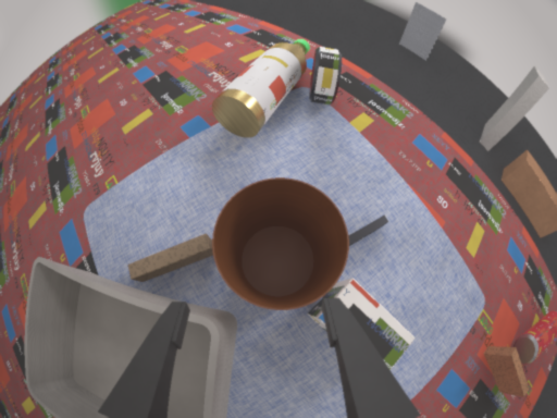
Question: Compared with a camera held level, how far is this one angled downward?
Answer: 68°

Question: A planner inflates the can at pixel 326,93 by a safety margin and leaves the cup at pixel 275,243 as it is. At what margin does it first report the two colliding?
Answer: 167 mm

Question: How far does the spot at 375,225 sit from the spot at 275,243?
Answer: 109 mm

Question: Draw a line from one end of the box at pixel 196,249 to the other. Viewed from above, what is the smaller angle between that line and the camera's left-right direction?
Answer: 24°

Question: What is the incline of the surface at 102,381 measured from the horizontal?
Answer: 0°

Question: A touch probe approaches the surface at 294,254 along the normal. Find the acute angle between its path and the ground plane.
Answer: 90°

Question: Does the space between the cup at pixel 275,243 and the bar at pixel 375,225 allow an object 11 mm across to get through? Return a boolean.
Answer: true

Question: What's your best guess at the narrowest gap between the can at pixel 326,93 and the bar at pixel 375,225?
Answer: 166 mm

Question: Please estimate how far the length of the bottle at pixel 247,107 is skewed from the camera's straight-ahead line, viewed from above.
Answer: 22°

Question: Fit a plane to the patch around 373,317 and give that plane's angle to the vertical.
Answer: 90°

